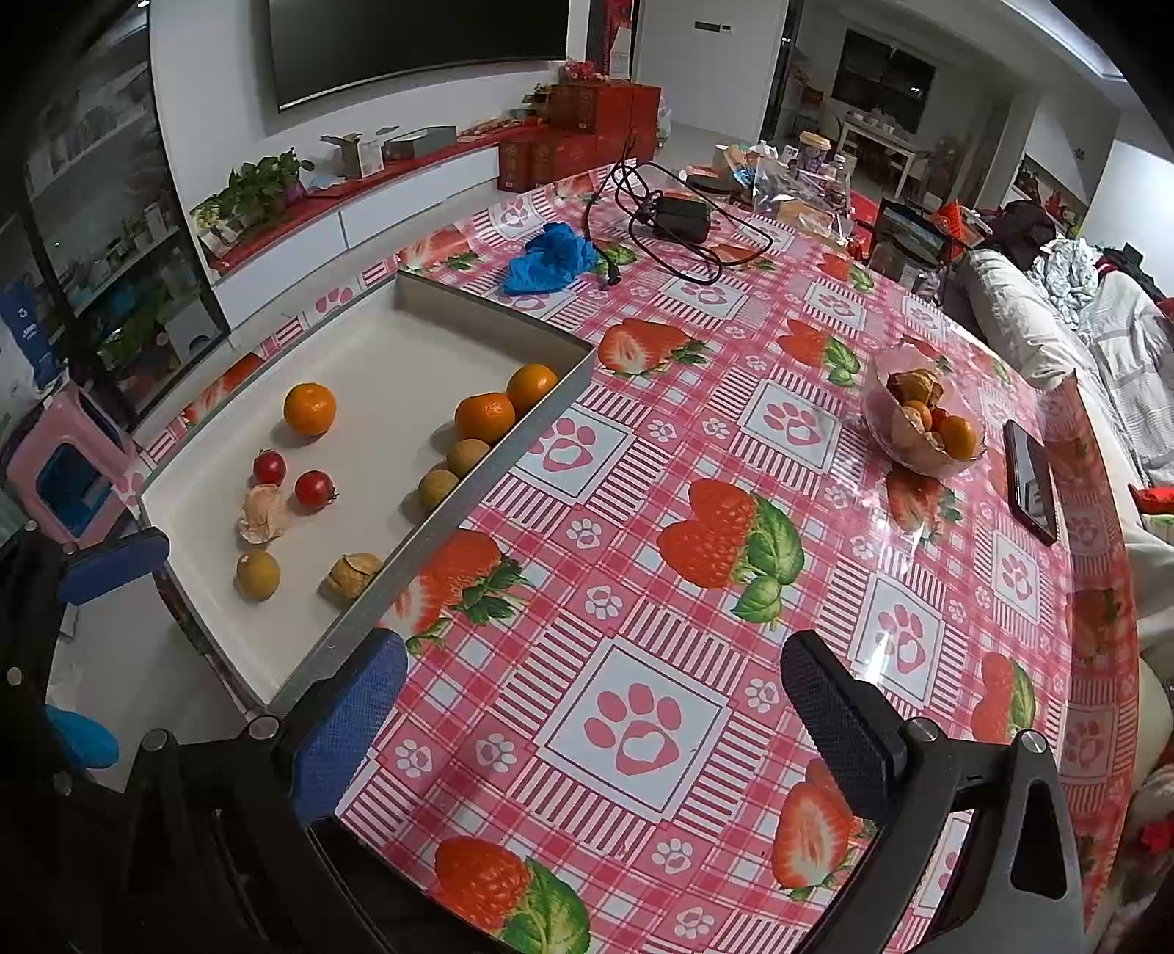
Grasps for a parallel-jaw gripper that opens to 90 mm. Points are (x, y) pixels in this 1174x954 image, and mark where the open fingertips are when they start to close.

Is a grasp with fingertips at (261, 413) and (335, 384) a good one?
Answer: No

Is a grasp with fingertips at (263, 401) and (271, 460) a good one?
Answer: No

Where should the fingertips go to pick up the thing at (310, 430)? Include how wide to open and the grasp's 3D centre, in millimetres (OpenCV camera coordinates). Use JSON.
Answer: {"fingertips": [[279, 424], [357, 420]], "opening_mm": 67, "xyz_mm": [-190, -55, 268]}

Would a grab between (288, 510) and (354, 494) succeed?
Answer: No

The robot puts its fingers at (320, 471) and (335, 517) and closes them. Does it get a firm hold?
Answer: Yes

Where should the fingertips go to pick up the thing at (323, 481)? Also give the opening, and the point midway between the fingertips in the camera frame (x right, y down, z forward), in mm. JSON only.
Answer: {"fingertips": [[316, 539], [326, 462]], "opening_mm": 56, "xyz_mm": [-164, -2, 241]}

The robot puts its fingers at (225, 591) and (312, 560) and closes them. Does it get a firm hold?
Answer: Yes

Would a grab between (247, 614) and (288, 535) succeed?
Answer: No

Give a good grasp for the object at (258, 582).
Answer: [[236, 602], [299, 560]]

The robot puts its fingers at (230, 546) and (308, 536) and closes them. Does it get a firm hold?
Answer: Yes

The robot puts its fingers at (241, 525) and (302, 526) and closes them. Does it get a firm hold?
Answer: Yes

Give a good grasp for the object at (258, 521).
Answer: [[227, 531], [318, 522]]

